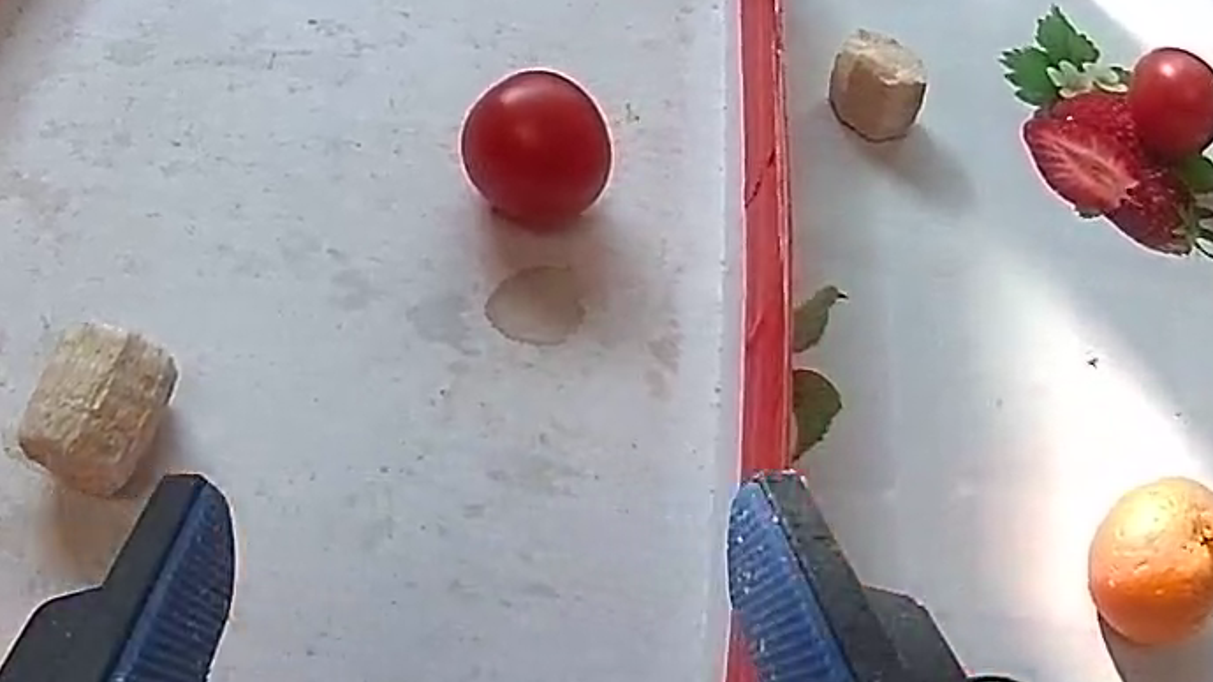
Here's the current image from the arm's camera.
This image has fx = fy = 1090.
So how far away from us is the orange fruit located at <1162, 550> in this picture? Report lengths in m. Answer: 0.175
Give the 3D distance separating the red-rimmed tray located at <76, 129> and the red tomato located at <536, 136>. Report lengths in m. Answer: 0.114
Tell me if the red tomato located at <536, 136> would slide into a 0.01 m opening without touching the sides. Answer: no
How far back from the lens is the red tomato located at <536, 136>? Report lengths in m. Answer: 0.227
